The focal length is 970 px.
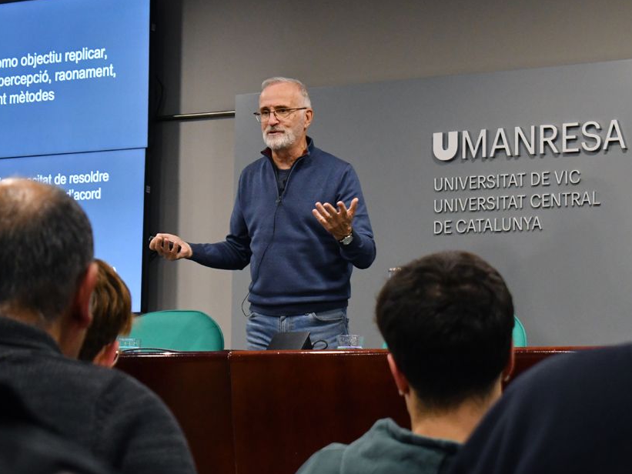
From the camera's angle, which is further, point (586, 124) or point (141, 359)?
point (586, 124)

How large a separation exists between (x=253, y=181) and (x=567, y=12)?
2.15m

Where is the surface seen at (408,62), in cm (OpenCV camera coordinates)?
(54, -102, 567)

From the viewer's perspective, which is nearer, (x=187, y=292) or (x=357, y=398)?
(x=357, y=398)

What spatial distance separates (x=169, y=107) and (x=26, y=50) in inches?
40.4

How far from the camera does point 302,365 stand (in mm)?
2479

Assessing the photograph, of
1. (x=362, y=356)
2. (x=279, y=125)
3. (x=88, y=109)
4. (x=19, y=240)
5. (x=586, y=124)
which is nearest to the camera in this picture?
(x=19, y=240)

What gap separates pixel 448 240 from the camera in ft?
17.8

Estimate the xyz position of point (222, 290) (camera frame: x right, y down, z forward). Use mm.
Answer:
(-568, 327, 5943)

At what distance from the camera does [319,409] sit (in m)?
2.45

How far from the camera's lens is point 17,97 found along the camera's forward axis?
6313mm

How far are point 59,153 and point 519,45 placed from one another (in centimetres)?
292

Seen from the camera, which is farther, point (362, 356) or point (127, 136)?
point (127, 136)

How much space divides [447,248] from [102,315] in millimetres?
3855

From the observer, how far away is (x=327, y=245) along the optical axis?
13.6 feet

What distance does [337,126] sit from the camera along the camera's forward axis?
223 inches

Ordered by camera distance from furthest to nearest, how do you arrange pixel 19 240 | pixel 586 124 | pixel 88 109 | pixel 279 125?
pixel 88 109, pixel 586 124, pixel 279 125, pixel 19 240

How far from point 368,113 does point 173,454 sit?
443 centimetres

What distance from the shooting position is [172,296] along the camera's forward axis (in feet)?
19.8

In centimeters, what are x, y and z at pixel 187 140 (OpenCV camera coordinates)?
(-81, -61, 611)

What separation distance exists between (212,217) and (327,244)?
6.49 feet

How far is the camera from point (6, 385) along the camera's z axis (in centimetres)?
54

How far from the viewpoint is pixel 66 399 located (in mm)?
1238
